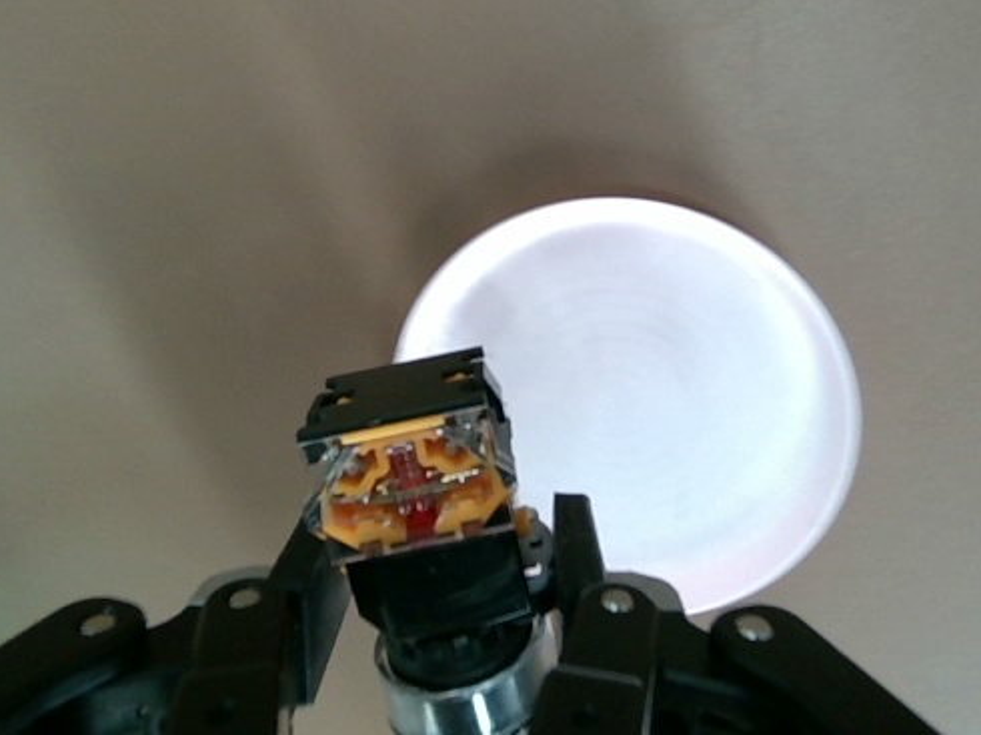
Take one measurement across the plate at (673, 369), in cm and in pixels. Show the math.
Actual size ≈ 18.0 cm
Opposite edges: (495, 224), (815, 544)
Size in the image = √((815 - 495)² + (544 - 224)²) = 453 px
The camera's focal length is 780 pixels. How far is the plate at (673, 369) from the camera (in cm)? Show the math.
Distance = focal length × actual size / size in the image = 780 × 18.0 / 453 = 31.0 cm
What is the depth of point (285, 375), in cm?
36.0
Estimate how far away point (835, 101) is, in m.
0.282
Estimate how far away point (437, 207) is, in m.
0.323
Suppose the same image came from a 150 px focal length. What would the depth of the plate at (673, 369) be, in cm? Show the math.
Distance = focal length × actual size / size in the image = 150 × 18.0 / 453 = 6.0 cm
